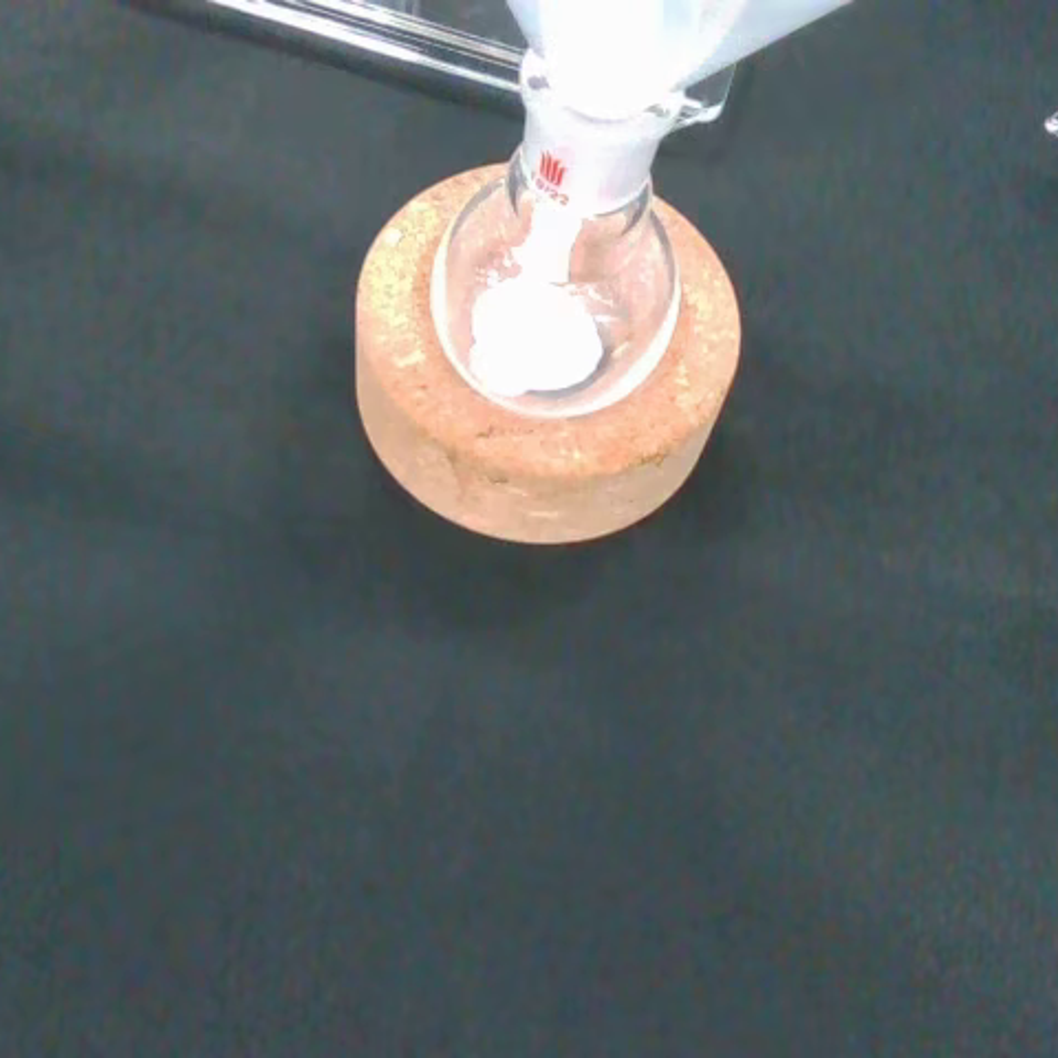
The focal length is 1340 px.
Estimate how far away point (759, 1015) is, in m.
0.241
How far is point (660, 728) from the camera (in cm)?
26.4
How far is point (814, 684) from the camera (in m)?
0.271
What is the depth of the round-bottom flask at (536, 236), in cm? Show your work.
Physical size: about 4.4 cm
Edges: (460, 213), (677, 280)
Size in pixels = sqrt((677 - 460)^2 + (280 - 213)^2) = 227 px
Depth = focal length * physical size / size in pixels = 1340 * 4.4 / 227 = 26.0 cm
